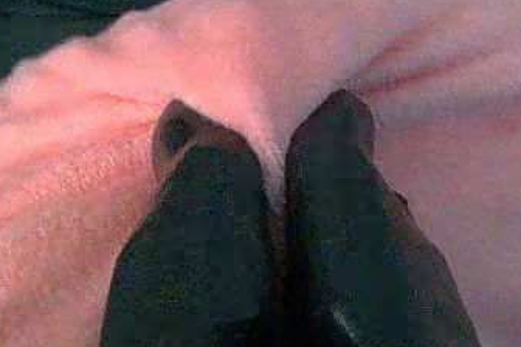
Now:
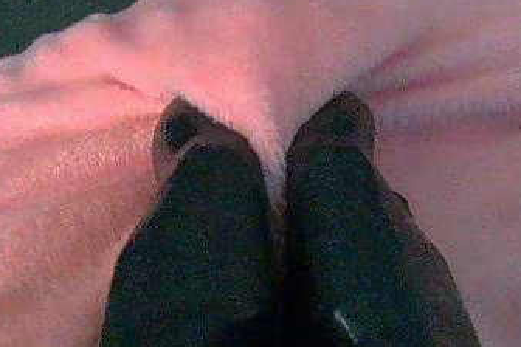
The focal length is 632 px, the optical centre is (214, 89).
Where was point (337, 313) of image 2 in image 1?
on the gripper
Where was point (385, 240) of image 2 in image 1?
on the gripper
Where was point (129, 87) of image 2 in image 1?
moved
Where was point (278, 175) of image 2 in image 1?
moved
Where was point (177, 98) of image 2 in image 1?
moved
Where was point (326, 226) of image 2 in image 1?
on the gripper
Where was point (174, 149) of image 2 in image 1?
on the gripper
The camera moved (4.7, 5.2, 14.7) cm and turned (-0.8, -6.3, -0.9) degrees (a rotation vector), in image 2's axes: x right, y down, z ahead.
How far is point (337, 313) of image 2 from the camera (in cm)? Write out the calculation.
In image 1: it moves with the camera, so can't triangulate
Estimated depth ≈ 5.7 cm
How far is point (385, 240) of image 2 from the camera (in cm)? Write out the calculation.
In image 1: it moves with the camera, so can't triangulate
Estimated depth ≈ 6.3 cm
